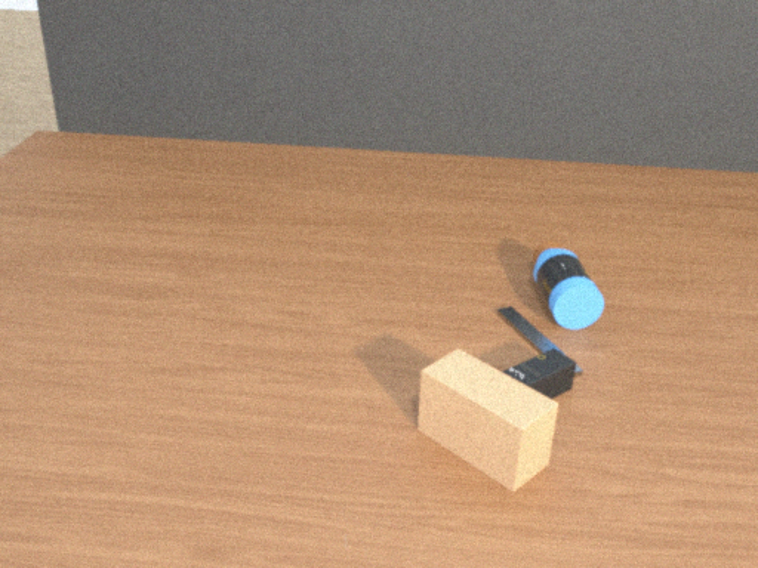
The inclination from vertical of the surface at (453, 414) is 0 deg.
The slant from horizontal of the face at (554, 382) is 89 deg.
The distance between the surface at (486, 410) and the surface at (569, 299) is 20.4 cm.
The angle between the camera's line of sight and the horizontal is 30 deg.
